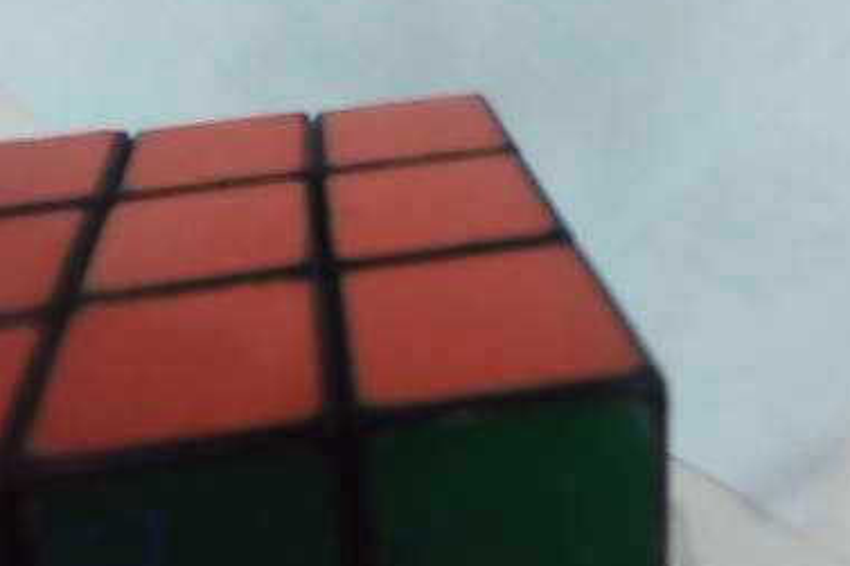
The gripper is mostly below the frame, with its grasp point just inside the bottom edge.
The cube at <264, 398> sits 0.036 m from the gripper's fingertips.
